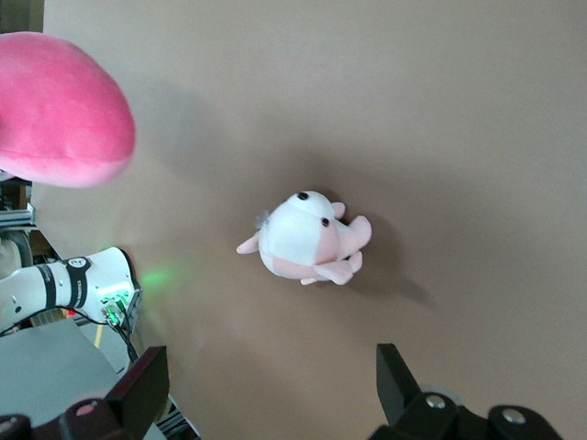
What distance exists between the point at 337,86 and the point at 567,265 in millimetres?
381

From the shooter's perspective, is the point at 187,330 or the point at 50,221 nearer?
the point at 187,330

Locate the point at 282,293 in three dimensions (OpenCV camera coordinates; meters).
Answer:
(-0.023, 0.131, 0.645)

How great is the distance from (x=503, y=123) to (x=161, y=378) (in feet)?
1.464

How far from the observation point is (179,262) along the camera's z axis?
0.817 m

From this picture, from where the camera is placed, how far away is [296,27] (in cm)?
57.2

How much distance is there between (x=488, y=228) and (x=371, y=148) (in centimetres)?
19.2

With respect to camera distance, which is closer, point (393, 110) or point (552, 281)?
point (552, 281)

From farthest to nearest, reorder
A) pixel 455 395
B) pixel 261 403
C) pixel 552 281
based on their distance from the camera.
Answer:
pixel 261 403
pixel 455 395
pixel 552 281

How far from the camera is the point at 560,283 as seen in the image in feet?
1.319

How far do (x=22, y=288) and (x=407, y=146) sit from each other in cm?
81.7

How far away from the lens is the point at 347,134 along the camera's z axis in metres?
0.538

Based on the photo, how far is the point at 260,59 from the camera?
620 millimetres

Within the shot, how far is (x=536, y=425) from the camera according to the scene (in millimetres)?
91

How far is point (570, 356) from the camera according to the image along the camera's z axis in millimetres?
404

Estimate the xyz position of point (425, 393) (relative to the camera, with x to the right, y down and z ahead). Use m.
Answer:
(0.040, 0.053, 0.109)

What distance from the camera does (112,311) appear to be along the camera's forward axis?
905 millimetres

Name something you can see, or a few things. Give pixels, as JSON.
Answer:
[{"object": "pink toy", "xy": [55, 110]}]
